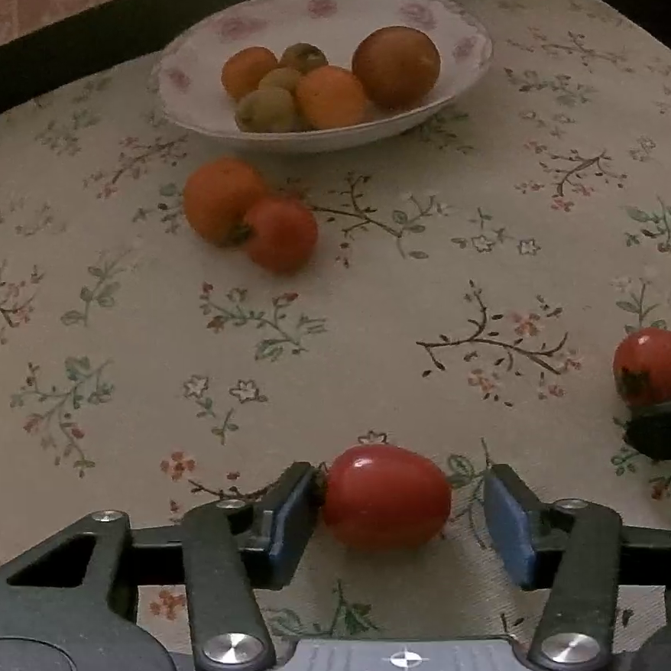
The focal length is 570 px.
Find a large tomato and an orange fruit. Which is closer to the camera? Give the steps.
Large tomato: pixel (387, 498), depth ~ 13.7 cm
Orange fruit: pixel (332, 98), depth ~ 24.0 cm
Comparison: 13.7 < 24.0
Closer: large tomato
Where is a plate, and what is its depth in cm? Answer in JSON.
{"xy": [336, 15], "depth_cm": 31.8}
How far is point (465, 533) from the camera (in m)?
0.160
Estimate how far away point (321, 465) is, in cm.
17.2
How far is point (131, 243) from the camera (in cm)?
22.9
